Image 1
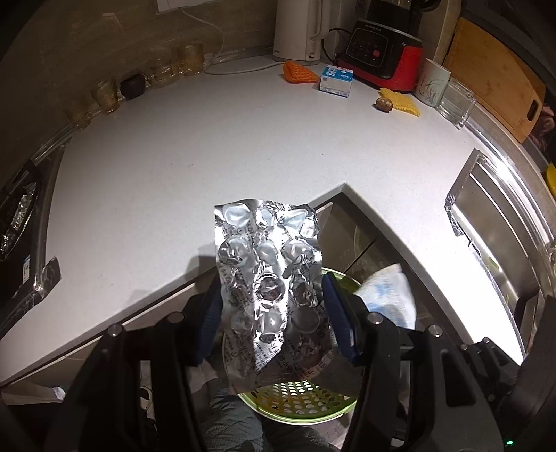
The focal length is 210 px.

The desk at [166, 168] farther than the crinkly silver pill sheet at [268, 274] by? 13.1 cm
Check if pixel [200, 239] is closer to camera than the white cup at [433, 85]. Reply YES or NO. YES
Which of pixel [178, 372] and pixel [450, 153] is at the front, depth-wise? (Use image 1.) pixel [178, 372]
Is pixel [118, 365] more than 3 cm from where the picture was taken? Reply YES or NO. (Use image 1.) YES
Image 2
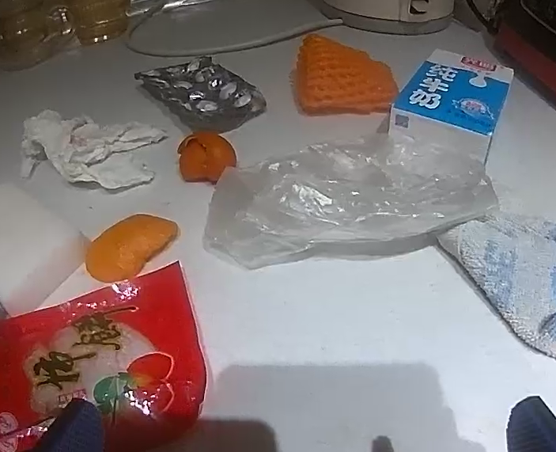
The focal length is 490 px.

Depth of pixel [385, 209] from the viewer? 23.4 cm
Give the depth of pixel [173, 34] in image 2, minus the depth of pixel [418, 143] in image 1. 17.5 cm
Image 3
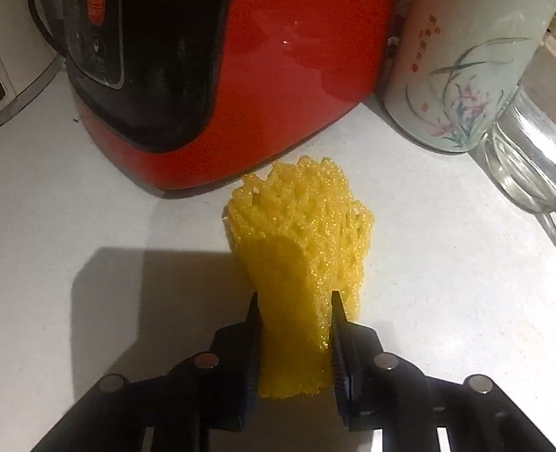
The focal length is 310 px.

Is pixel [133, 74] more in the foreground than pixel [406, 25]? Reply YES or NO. YES
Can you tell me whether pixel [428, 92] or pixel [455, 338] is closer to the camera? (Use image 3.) pixel [455, 338]
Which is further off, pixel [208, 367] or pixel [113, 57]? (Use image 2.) pixel [113, 57]
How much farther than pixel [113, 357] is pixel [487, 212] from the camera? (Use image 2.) 3.2 cm
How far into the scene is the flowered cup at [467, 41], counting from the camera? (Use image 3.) 12.1 cm
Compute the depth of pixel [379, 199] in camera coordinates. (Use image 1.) 23.2 cm
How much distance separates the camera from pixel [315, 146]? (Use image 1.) 27.6 cm
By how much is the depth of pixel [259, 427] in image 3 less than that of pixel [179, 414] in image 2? 7.7 cm
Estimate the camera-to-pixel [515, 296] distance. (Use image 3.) 13.9 cm
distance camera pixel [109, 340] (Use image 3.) 12.1 cm
